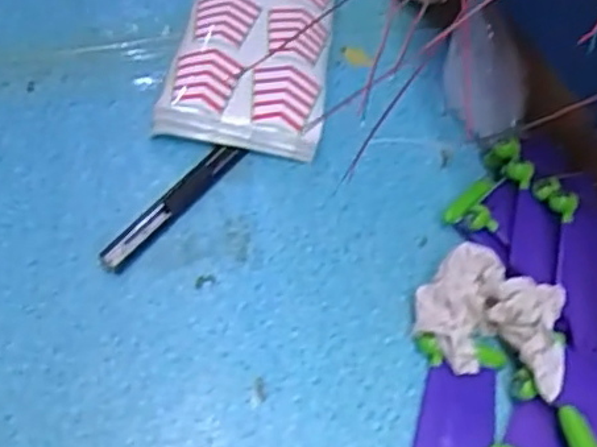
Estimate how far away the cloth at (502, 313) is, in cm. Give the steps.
Edge pixels: (413, 294), (564, 340)
Physical span: about 8.0 cm
Apparent span = sqrt((564 - 413)^2 + (340 - 294)^2) = 158 px
Focal length: about 750 px
Depth = focal length * physical span / apparent span = 750 * 8.0 / 158 = 38.0 cm
